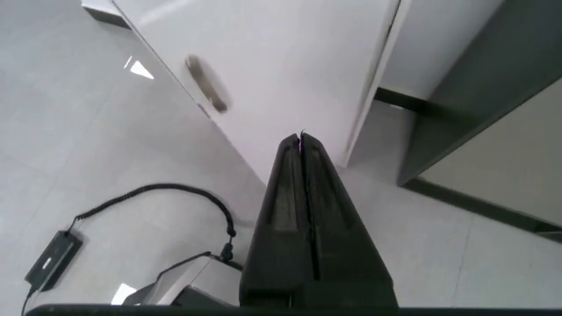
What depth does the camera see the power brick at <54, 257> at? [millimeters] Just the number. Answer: 1037
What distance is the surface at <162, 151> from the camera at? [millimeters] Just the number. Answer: 1135
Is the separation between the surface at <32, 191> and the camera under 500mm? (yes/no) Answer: no
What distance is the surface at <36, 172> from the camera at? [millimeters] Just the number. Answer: 1176
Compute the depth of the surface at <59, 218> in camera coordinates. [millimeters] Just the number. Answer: 1114
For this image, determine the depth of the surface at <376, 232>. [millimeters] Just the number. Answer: 1038
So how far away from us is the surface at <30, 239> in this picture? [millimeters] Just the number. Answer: 1106
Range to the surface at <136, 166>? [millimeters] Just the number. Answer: 1131
